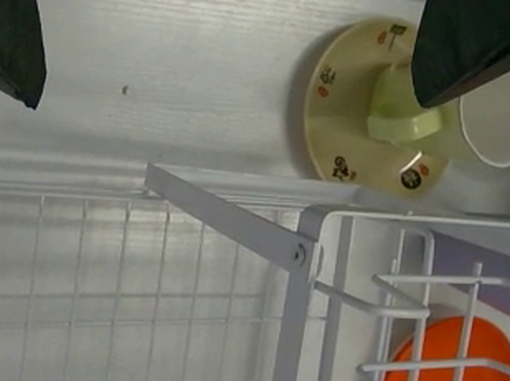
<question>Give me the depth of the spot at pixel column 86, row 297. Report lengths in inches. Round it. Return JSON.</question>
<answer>{"value_in": 17}</answer>
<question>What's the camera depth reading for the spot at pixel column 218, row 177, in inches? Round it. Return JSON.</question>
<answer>{"value_in": 19}</answer>
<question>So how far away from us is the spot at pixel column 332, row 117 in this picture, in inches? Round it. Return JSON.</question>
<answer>{"value_in": 20}</answer>
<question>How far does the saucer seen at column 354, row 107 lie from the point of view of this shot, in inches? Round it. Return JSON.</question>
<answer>{"value_in": 20}</answer>
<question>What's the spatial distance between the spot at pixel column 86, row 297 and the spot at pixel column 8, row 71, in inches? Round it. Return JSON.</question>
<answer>{"value_in": 13}</answer>
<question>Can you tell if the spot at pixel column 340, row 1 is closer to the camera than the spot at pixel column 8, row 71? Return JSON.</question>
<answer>{"value": false}</answer>
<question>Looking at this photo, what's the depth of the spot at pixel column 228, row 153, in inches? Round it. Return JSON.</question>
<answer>{"value_in": 19}</answer>
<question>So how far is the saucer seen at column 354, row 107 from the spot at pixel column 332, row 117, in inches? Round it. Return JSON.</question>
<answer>{"value_in": 1}</answer>
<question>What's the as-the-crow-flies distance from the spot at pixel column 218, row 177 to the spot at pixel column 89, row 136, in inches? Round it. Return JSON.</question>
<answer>{"value_in": 4}</answer>
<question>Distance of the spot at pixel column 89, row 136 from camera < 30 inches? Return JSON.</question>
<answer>{"value": true}</answer>
